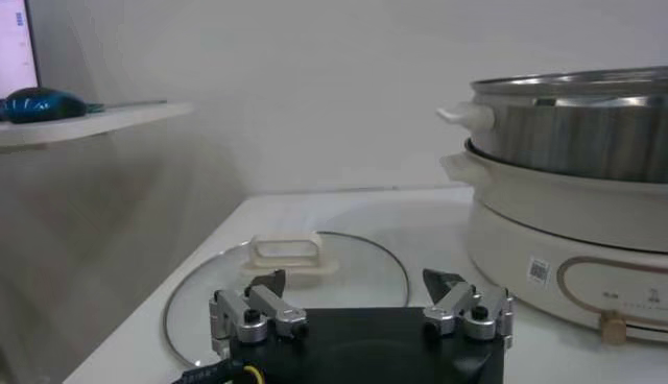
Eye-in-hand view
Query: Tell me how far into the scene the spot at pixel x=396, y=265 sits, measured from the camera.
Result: Close to 44 cm.
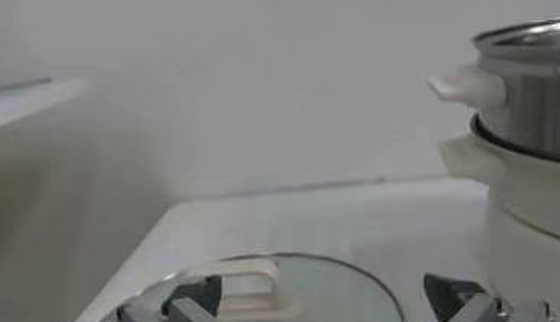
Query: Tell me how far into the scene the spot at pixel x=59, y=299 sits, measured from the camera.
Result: Close to 87 cm.
